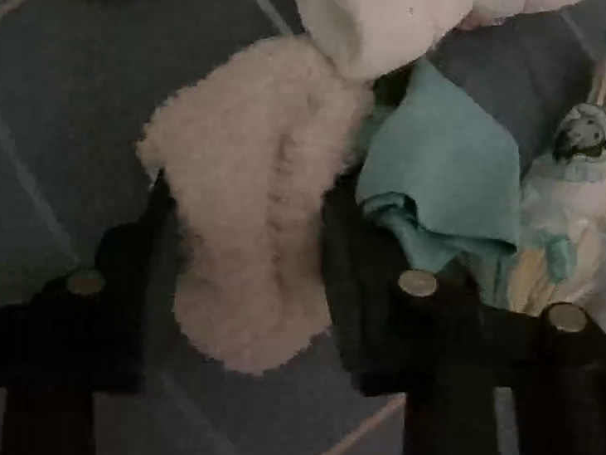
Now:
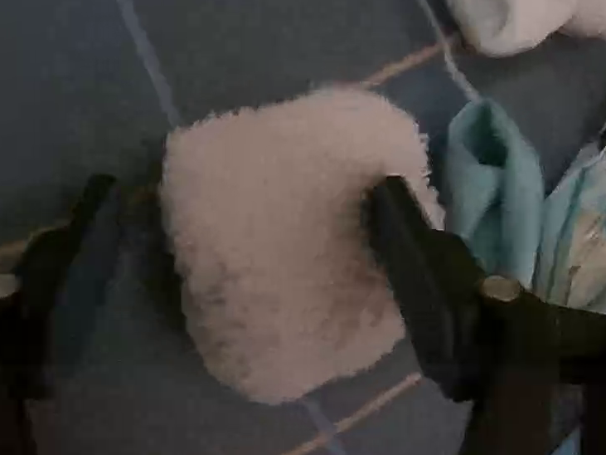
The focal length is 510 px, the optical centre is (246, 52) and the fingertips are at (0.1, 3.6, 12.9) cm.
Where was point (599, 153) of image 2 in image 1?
[554, 166]
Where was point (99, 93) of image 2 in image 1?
out of view
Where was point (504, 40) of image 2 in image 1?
[365, 65]
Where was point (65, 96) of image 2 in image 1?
out of view
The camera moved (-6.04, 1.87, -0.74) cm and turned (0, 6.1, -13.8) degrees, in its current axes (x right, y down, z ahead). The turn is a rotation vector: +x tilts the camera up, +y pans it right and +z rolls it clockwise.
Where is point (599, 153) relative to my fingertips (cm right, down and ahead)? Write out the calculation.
In image 1: (554, 166)
Lens distortion: too large to triangulate
Depth by eye ≈ 15.3 cm
Right of the camera ≈ 13.1 cm
Down from the camera ≈ 3.7 cm
From the fingertips = (right, down, depth) - fingertips = (13.1, 3.7, 15.3) - (0.1, 3.6, 12.9) = (13.0, 0.1, 2.4) cm
Would closing now pinch that exact spot? no
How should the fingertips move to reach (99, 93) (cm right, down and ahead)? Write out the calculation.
In image 1: out of view, so can't triangulate
Depth by eye ≈ 13.6 cm
Right of the camera ≈ -4.1 cm
Down from the camera ≈ 1.1 cm
From the fingertips = (right, down, depth) - fingertips = (-4.1, 1.1, 13.6) - (0.1, 3.6, 12.9) = (-4.2, -2.5, 0.7) cm
Would closing now pinch that exact spot? no
